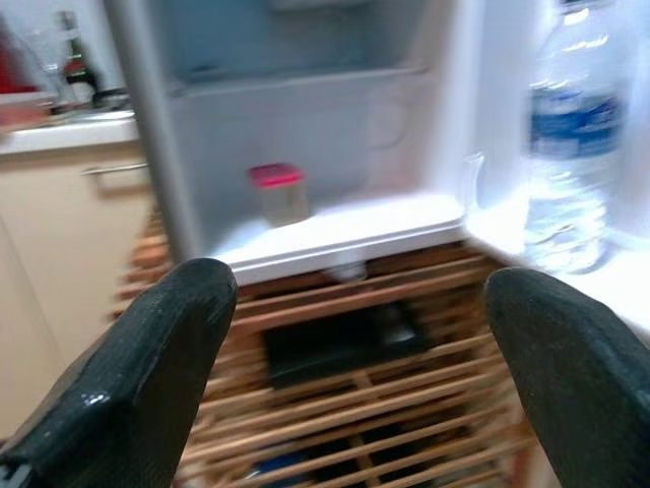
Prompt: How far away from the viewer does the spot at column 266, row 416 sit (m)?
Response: Depth: 0.568 metres.

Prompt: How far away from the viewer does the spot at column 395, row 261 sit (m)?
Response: Depth: 0.526 metres.

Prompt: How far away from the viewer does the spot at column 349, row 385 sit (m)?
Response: Depth: 0.608 metres.

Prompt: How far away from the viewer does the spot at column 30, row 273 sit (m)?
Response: Depth: 0.839 metres.

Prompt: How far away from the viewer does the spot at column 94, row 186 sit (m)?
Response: Depth: 0.815 metres.

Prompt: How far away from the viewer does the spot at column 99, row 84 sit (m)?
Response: Depth: 0.952 metres.

